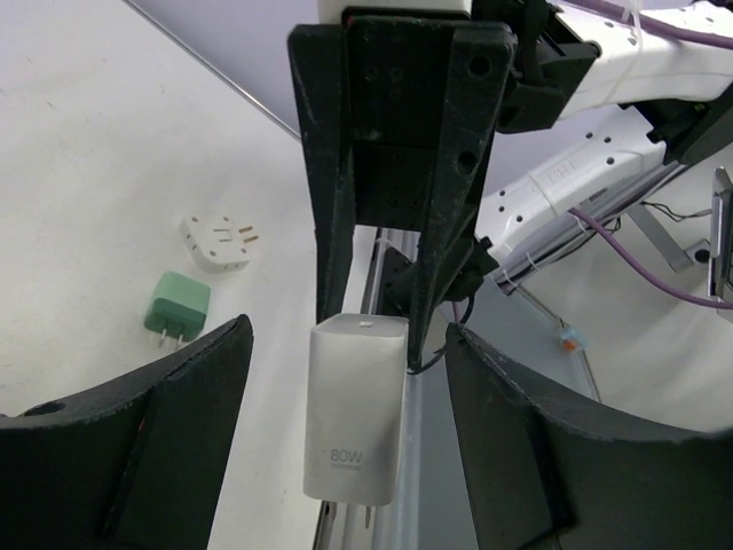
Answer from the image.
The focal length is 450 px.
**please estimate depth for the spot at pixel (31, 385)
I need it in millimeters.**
274 millimeters

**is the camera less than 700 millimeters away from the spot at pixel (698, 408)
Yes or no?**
No

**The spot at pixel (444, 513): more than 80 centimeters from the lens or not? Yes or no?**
No

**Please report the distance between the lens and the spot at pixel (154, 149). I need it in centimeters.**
47 centimeters

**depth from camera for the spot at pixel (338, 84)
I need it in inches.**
7 inches

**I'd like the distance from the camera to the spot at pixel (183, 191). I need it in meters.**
0.46 meters

